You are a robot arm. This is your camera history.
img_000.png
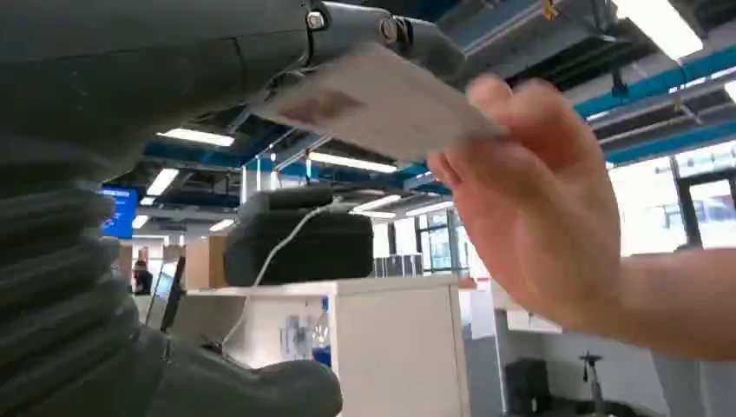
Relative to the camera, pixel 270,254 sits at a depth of 57.3 cm.
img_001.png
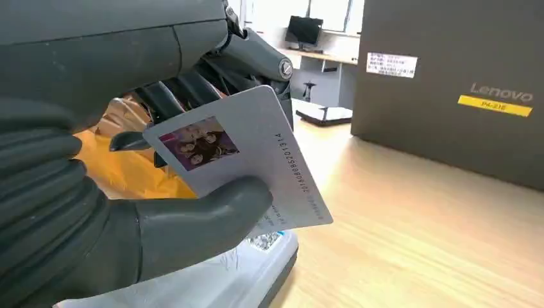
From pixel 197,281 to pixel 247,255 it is 3.3 cm.
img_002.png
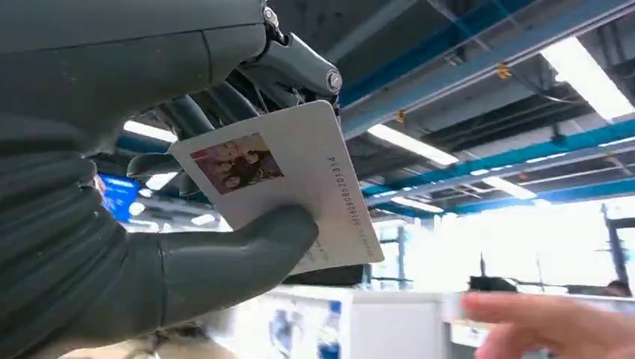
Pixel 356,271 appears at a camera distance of 62.4 cm.
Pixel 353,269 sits 62.2 cm from the camera.
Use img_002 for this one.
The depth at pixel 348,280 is 61.7 cm.
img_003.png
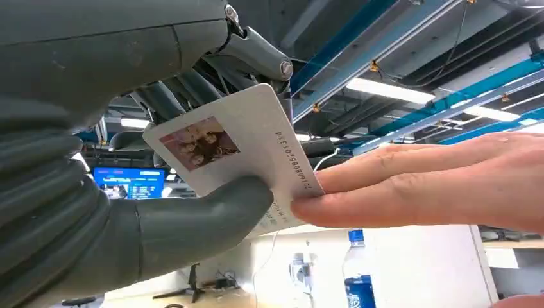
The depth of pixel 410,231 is 34.5 cm.
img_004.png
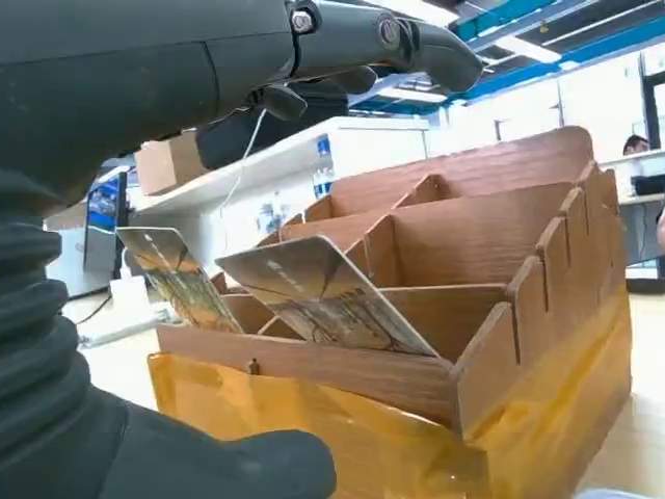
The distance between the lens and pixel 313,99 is 76.2 cm.
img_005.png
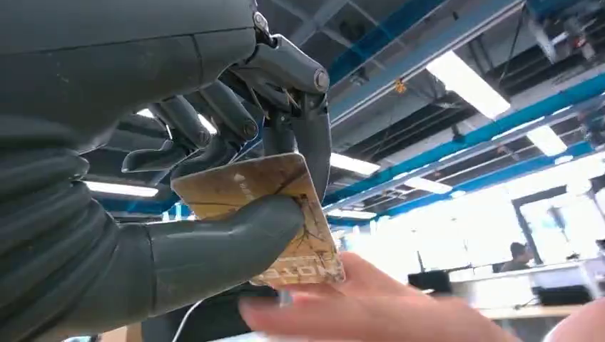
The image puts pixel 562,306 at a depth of 154.7 cm.
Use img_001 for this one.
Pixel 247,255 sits 17.3 cm from the camera.
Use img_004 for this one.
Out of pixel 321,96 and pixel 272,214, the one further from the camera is pixel 272,214.
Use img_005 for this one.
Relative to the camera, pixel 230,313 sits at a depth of 53.7 cm.
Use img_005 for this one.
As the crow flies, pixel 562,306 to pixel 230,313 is 179.4 cm.
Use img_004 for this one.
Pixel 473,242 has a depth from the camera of 23.3 cm.
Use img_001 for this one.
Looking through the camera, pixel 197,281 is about 15.2 cm away.
